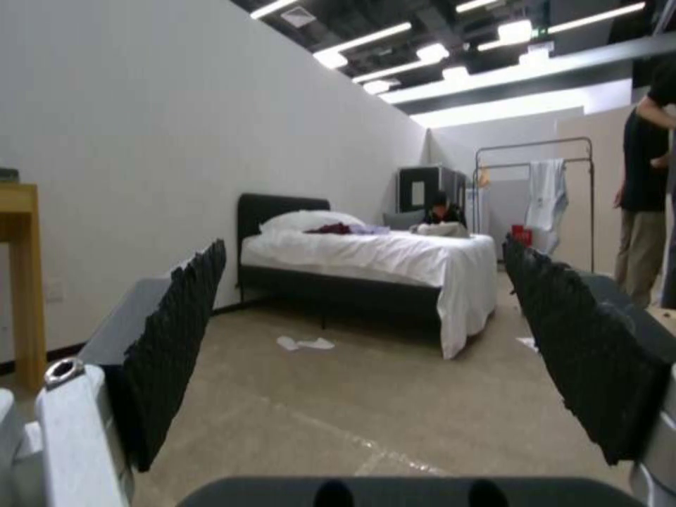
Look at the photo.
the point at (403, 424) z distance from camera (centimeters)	141.4
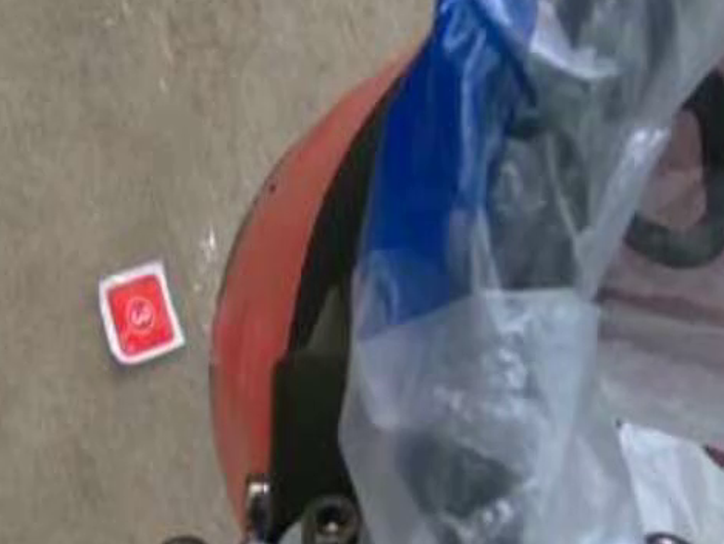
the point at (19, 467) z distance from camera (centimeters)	43.2
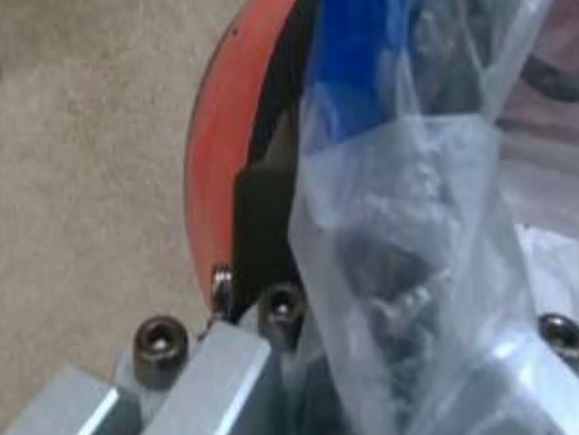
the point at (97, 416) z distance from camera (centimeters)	7.7
